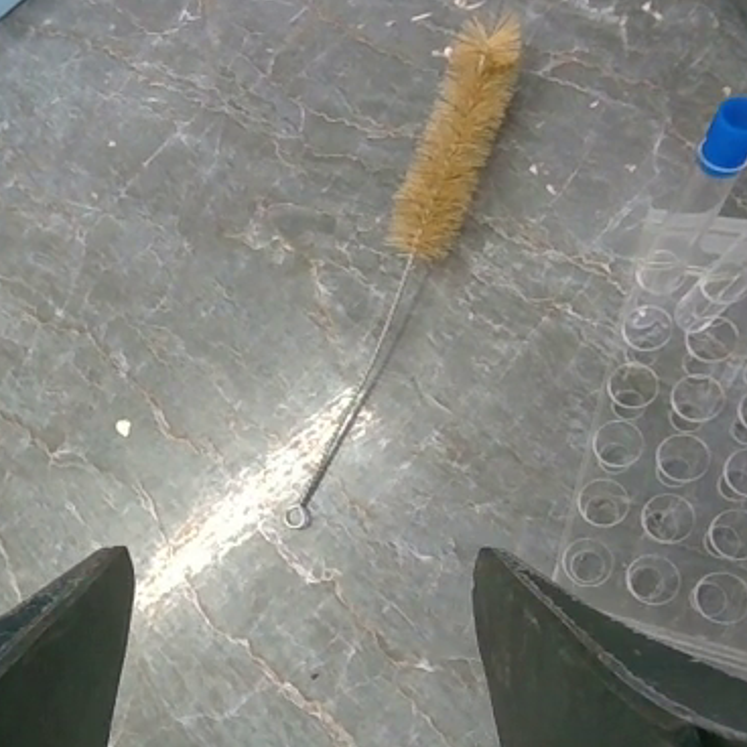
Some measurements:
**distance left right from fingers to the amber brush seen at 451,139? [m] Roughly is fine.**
Approximately 0.06 meters right.

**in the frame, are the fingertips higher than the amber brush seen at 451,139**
No.

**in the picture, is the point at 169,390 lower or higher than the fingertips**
The point at 169,390 is higher in the picture.

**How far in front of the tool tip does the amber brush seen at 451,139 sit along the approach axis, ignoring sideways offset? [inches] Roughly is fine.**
8 inches more.

